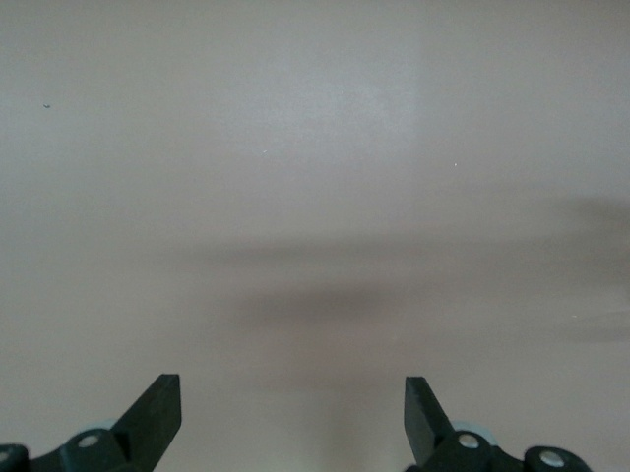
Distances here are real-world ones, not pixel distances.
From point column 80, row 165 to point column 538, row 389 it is 799 mm.
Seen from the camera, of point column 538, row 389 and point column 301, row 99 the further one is point column 538, row 389.
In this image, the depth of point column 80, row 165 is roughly 555 mm.
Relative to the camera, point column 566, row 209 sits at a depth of 560 mm.
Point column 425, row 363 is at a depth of 614 mm.
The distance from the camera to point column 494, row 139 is 540 mm.
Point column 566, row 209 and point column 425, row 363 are 316 mm apart.
